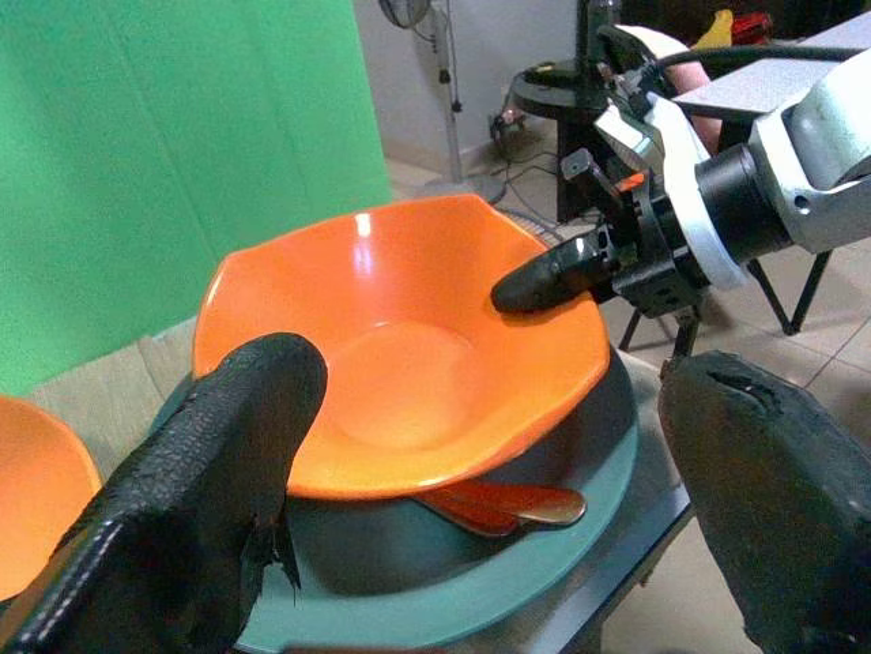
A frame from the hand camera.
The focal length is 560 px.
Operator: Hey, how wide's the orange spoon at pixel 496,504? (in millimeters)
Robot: 20 millimeters.
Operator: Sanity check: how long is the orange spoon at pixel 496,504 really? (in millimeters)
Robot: 66 millimeters.
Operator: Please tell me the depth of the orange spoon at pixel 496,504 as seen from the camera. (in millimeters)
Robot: 229 millimeters.
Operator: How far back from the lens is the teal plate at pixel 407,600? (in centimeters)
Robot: 21.4 centimeters.
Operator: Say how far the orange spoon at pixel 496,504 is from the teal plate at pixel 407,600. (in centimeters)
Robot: 5.0 centimeters.
